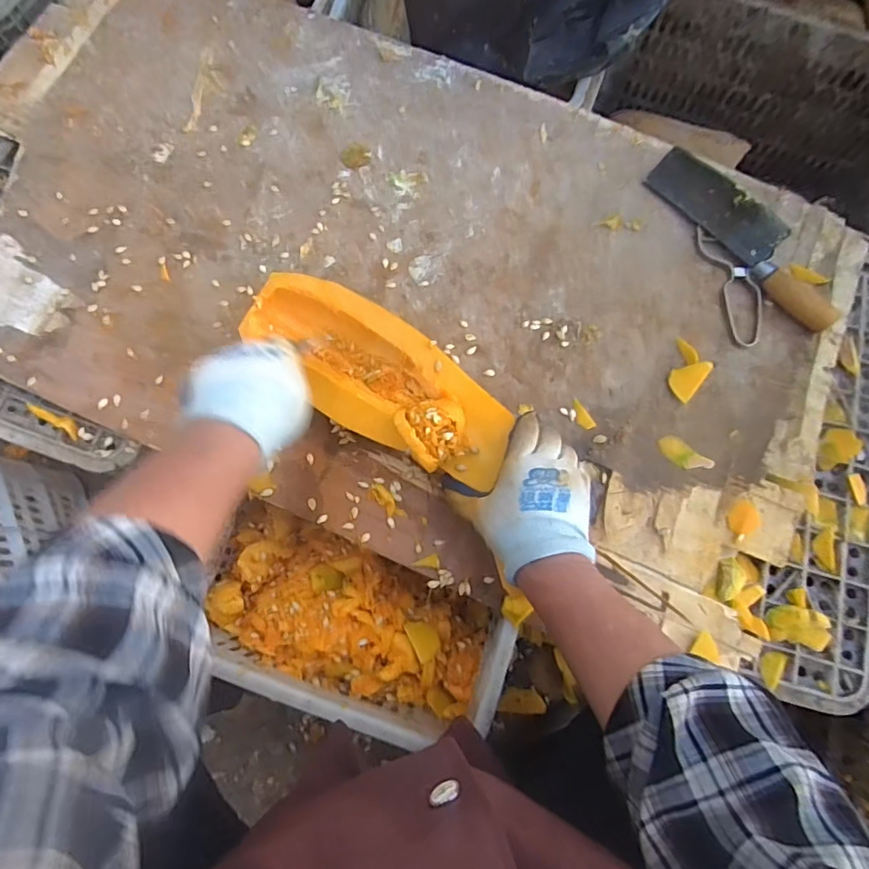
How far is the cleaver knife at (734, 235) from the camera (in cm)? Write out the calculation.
Edges: (663, 158), (839, 317)
Physical size parallel to the image plane: about 28.3 cm
Size in the image = sqrt((839 - 663)^2 + (317 - 158)^2) = 237 px
Focal length: about 510 px
Distance = focal length * physical size / size in the image = 510 * 28.3 / 237 = 60.9 cm
